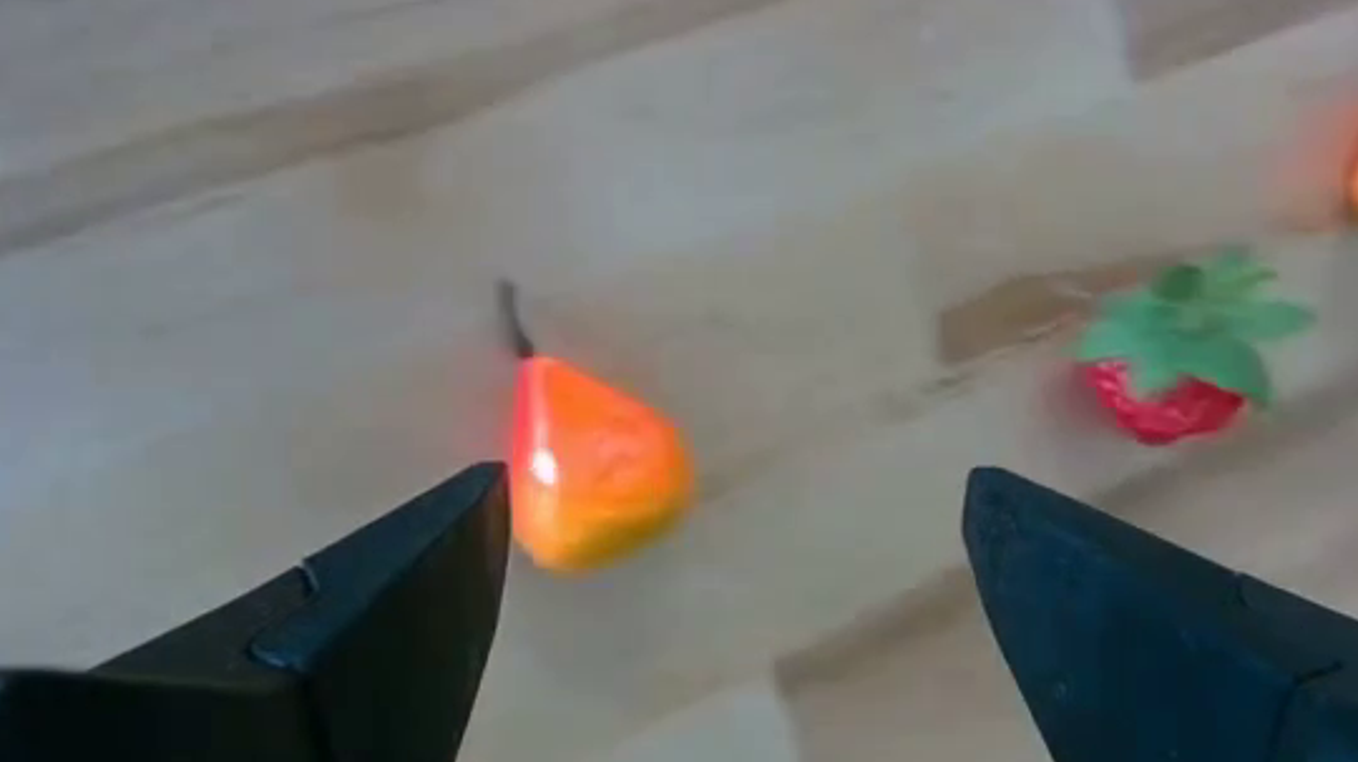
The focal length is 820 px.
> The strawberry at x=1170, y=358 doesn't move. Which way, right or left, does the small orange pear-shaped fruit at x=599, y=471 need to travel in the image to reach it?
Right
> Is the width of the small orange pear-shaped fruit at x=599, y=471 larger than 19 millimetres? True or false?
True
